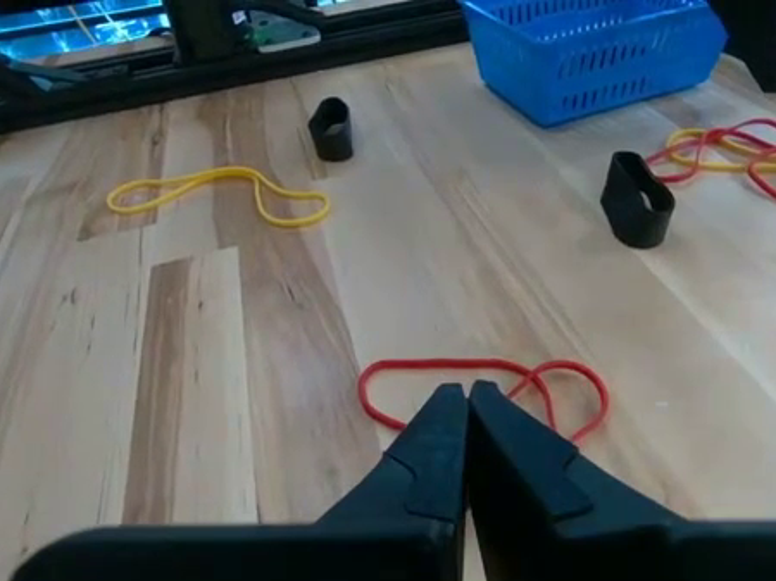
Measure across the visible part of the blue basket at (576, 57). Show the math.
Real size ≈ 15.0 cm
Opposite edges: (478, 62), (714, 62)
Size in the image = 714 - 478 = 236 px
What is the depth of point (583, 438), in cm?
18.9
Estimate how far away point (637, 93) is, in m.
0.353
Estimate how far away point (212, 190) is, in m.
0.331
